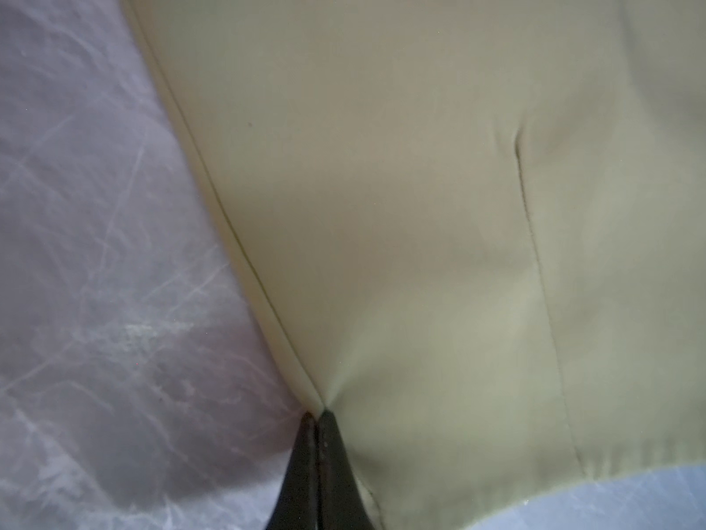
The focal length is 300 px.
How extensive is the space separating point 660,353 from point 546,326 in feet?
0.167

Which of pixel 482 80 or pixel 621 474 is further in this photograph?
pixel 621 474

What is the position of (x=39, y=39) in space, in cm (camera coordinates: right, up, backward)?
(-7.8, 5.2, -6.4)

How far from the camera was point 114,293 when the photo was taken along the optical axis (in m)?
0.076

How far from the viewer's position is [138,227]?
0.076 metres

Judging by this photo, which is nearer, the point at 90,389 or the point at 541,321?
the point at 90,389

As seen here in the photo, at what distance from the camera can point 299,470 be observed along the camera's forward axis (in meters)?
0.069

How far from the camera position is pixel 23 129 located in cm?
6.5

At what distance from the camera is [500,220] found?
0.101 meters

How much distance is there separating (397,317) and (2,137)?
0.379ft

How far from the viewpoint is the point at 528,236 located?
0.342 ft

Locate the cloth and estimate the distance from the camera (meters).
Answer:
[433, 229], 0.096 meters

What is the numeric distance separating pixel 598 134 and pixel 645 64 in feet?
0.090

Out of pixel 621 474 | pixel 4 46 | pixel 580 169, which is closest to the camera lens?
pixel 4 46

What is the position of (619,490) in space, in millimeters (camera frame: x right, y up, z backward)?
(107, -86, -135)

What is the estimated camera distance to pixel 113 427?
80 millimetres

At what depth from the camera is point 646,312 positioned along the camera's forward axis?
0.119 metres
